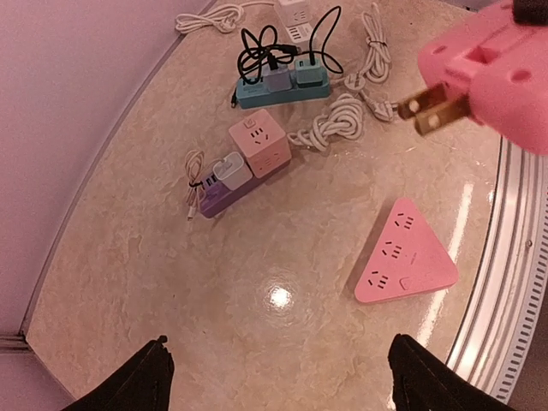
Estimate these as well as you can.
The real-world width of the pink socket block at pixel (259, 137) is close to 0.060 m.
The camera is separated from the pink socket block at pixel (259, 137) by 0.382 m.
From the lens, the pink triangular power strip at pixel (409, 263) is about 0.344 m away.
The distance separating the pink triangular power strip at pixel (409, 263) and the pink socket block at pixel (259, 137) is roughly 0.247 m.
